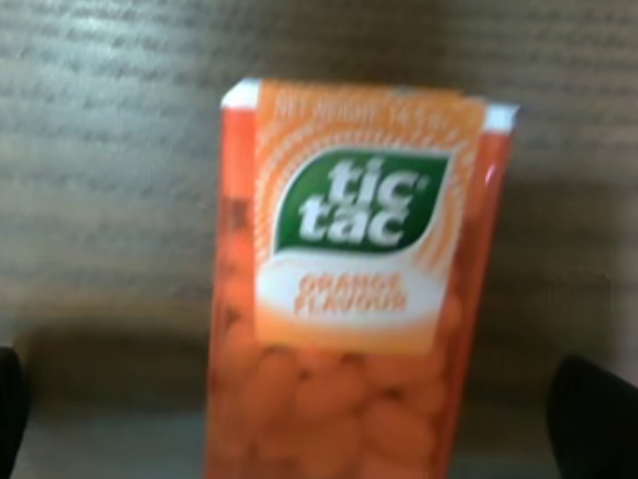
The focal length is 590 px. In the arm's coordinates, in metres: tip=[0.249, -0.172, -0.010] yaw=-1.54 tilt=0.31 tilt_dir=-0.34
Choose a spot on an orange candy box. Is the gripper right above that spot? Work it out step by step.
Orange candy box: pixel (354, 320)
Spot straight below the gripper: (276, 391)
Gap right in the picture ≈ 0.008 m
Gap up in the picture ≈ 0.024 m
Picture right, in the arm's axes = (cos(yaw), sin(yaw)) = (cos(-1.54), sin(-1.54)) = (0.031, -1.000)
Picture up, in the arm's axes = (-sin(yaw), cos(yaw)) = (1.000, 0.031)
Move = gap right * picture right + gap up * picture up = 0.008 * (0.031, -1.000) + 0.024 * (1.000, 0.031) = (0.024, -0.007) m
Goal = tip + move = (0.249, -0.172) + (0.024, -0.007) = (0.273, -0.179) m
Length of the move = sqrt(0.024^2 + (-0.007)^2) = 0.025 m
Lined up (within 0.02 m)? 0.025 >= 0.02, so no
